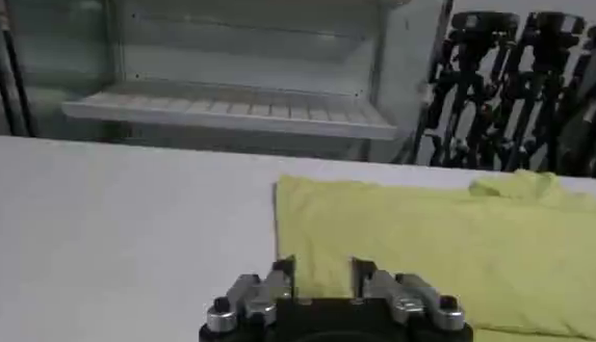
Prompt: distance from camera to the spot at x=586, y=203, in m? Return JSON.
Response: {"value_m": 0.463}

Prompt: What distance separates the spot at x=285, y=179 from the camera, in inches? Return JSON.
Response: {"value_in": 17.2}

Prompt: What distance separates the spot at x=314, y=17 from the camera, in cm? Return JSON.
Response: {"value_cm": 119.6}

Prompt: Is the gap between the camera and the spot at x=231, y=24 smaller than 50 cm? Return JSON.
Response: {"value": false}

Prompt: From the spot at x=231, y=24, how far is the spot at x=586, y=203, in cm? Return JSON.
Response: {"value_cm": 110.1}

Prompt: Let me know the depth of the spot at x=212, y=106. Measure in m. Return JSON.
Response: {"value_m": 0.997}

